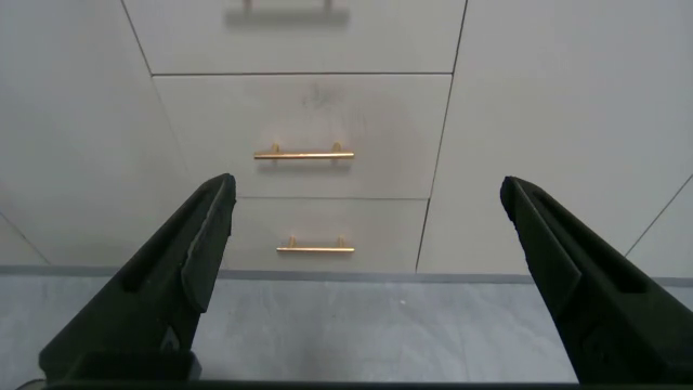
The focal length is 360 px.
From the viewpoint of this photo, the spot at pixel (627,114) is 47 centimeters away.
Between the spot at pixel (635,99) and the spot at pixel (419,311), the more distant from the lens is the spot at pixel (419,311).
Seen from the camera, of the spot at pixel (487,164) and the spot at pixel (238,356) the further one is the spot at pixel (238,356).
